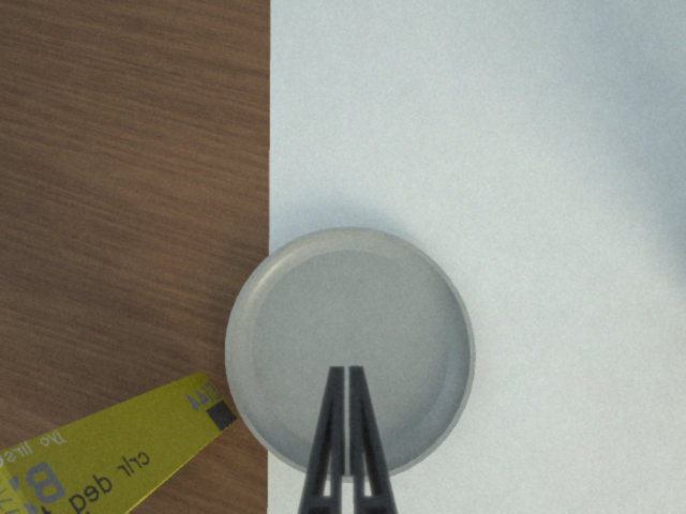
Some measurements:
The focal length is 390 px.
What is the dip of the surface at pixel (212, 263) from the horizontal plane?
0°
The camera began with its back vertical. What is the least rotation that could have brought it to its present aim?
82°
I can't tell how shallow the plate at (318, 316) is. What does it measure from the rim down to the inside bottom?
1.1 cm
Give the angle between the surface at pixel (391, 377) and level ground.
0°
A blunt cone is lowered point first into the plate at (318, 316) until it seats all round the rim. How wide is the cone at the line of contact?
14.1 cm
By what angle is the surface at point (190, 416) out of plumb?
0°
